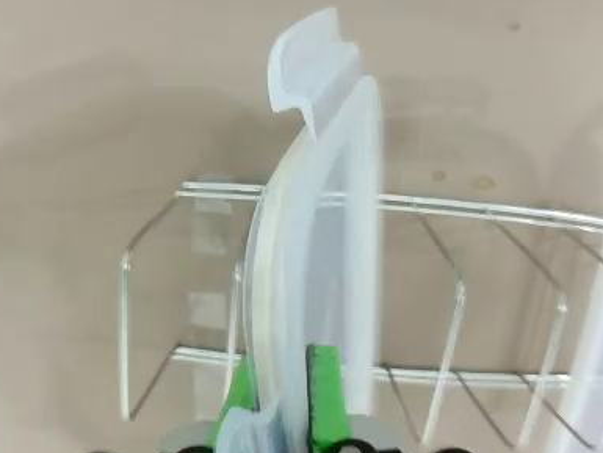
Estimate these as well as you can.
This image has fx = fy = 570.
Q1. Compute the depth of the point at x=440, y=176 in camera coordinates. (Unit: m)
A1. I'd say 0.271 m.

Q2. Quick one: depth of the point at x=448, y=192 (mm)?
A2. About 273 mm from the camera.

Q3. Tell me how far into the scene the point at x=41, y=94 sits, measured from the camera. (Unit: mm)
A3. It's roughly 264 mm from the lens.

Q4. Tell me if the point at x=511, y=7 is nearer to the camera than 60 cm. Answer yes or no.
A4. Yes.

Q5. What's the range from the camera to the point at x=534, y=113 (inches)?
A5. The camera is 10.3 in from the point at x=534, y=113.

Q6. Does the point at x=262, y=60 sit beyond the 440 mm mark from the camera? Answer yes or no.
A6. No.

